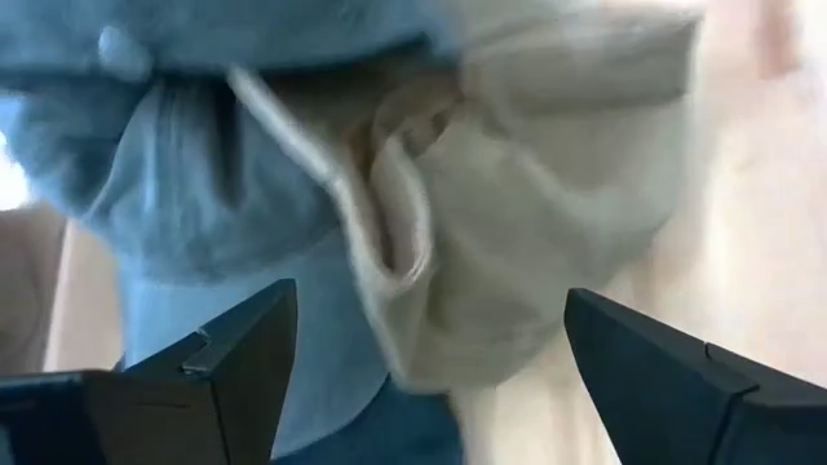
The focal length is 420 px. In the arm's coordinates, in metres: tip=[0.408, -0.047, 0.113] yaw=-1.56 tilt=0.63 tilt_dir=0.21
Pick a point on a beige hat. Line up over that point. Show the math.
Beige hat: at (543, 220)
Spot straight below the gripper: (465, 325)
Error right in the picture ~ 0.036 m
Error up in the picture ~ 0.046 m
Picture right, in the arm's axes = (cos(yaw), sin(yaw)) = (cos(-1.56), sin(-1.56)) = (0.011, -1.000)
Picture up, in the arm's axes = (-sin(yaw), cos(yaw)) = (1.000, 0.011)
Move = error right * picture right + error up * picture up = 0.036 * (0.011, -1.000) + 0.046 * (1.000, 0.011) = (0.046, -0.035) m
Goal = tip + move = (0.408, -0.047) + (0.046, -0.035) = (0.454, -0.082) m
Length of the move = sqrt(0.046**2 + (-0.035)**2) = 0.058 m
Lined up to begin with (within 0.02 m)? 0.058 >= 0.02, so no
